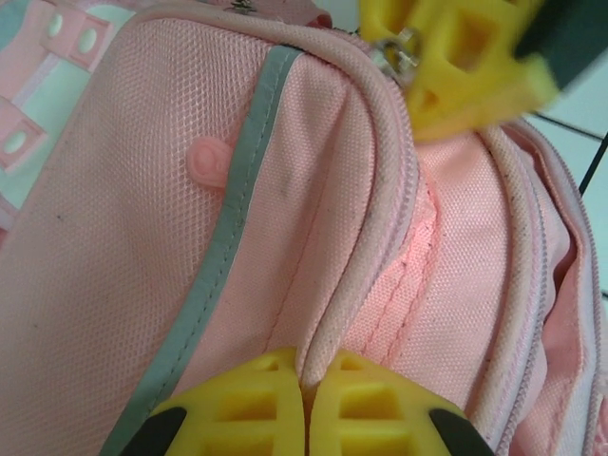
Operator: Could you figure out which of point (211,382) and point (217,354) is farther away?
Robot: point (217,354)
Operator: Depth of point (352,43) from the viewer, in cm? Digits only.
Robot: 9.1
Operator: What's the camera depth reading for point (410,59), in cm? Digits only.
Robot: 8.7
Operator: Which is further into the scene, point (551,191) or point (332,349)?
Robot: point (551,191)
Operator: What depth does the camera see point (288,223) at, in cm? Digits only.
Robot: 9.6
